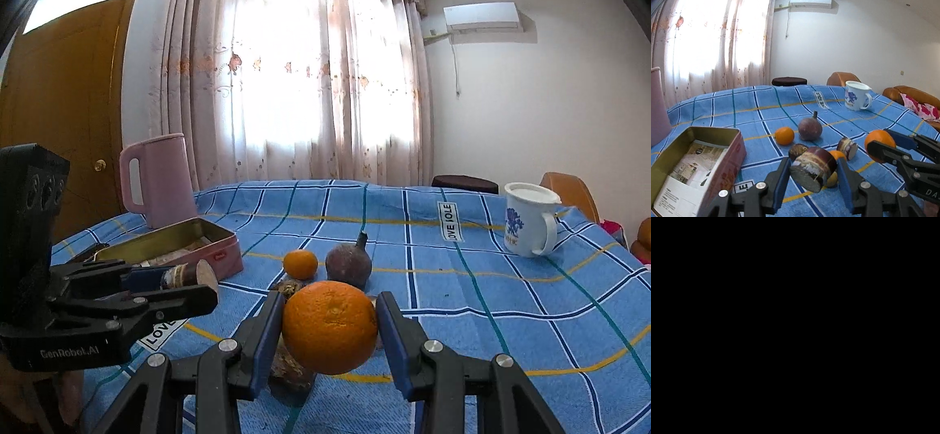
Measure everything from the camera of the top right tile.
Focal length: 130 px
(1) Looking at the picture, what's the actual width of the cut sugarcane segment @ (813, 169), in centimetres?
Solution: I'd say 3.2 centimeters.
